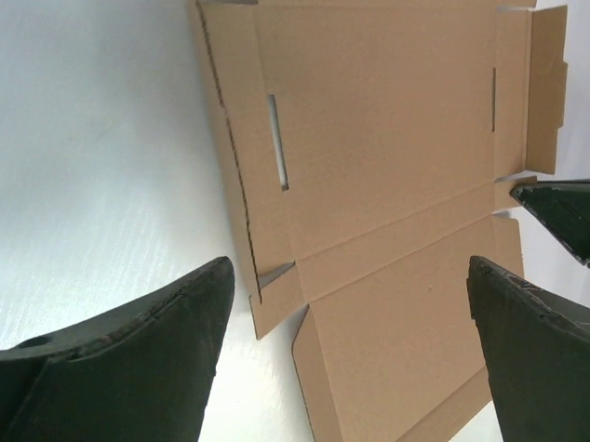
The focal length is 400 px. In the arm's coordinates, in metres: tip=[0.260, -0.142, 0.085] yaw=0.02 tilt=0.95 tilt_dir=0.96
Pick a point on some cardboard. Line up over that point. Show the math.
Cardboard: pixel (399, 87)
Going straight down, the gripper lands at: (257, 236)
Offset right in the image ≈ 0.099 m
Offset up in the image ≈ 0.082 m
Image right, in the arm's axes = (cos(yaw), sin(yaw)) = (cos(0.02), sin(0.02)) = (1.000, 0.020)
Image up, in the arm's axes = (-sin(yaw), cos(yaw)) = (-0.020, 1.000)
Move = offset right × image right + offset up × image up = 0.099 × (1.000, 0.020) + 0.082 × (-0.020, 1.000) = (0.097, 0.084) m
New position = tip + move = (0.260, -0.142) + (0.097, 0.084) = (0.357, -0.058) m
Distance to move = √(0.097² + 0.084²) = 0.128 m
Lined up already (within 0.02 m)? 0.128 ≥ 0.02, so no
